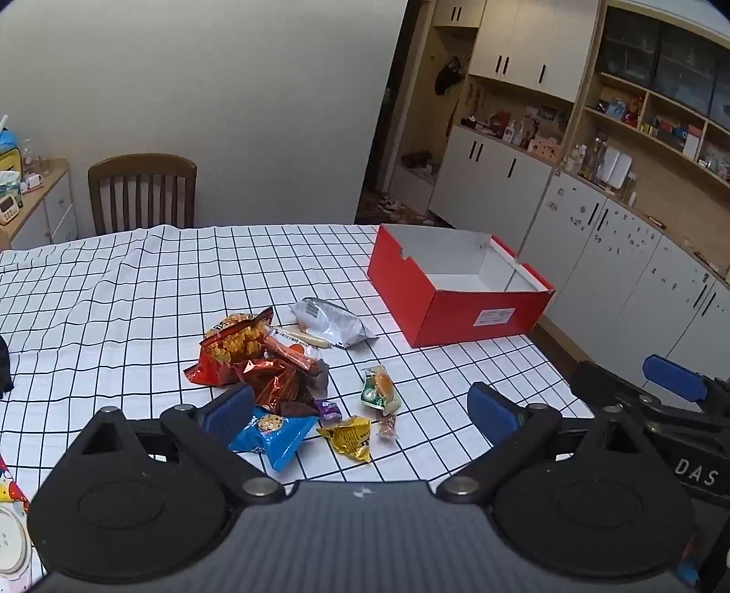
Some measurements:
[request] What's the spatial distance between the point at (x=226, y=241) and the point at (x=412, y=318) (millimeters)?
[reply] 408 millimeters
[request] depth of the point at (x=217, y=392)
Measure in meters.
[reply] 0.374 meters
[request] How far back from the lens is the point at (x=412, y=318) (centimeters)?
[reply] 51.1 centimeters
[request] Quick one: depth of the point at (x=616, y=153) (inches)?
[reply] 63.0 inches
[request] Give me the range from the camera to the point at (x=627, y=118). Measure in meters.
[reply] 1.359 meters
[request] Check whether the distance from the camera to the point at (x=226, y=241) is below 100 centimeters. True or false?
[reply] True
